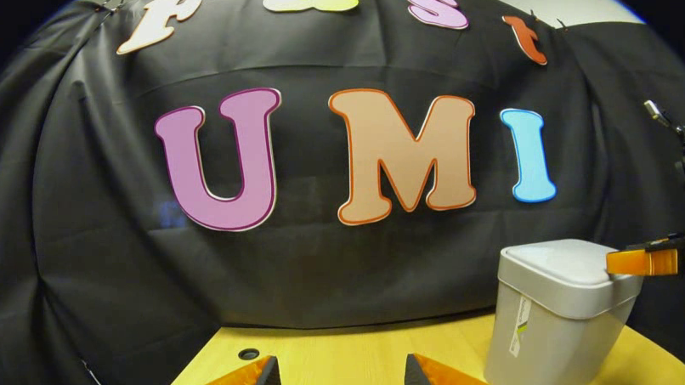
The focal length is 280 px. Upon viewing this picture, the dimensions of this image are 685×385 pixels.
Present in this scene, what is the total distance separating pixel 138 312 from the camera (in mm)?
446

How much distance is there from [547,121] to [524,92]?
0.106 metres

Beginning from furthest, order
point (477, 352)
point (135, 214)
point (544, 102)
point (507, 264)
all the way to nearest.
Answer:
point (544, 102), point (135, 214), point (477, 352), point (507, 264)

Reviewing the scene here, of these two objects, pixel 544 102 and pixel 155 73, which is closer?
pixel 155 73

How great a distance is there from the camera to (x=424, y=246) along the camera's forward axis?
540 millimetres

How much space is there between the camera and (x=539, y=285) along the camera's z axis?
0.254 m

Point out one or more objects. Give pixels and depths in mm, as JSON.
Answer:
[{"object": "bin", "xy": [551, 329], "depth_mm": 213}]

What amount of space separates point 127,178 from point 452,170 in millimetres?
703

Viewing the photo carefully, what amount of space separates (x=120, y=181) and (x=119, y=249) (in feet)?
0.569

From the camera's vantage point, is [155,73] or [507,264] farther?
[155,73]

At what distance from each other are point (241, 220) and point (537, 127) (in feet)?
2.427

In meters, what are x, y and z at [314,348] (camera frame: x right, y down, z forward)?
(-0.065, 0.383, 0.503)

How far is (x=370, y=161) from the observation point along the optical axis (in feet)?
1.693

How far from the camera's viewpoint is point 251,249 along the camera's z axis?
51.6 centimetres

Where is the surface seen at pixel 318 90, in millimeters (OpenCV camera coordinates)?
(-47, -232, 506)

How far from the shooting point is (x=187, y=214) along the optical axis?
0.499m

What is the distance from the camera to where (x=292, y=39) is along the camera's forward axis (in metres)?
0.499

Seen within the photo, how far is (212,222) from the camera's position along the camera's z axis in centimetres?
50.1
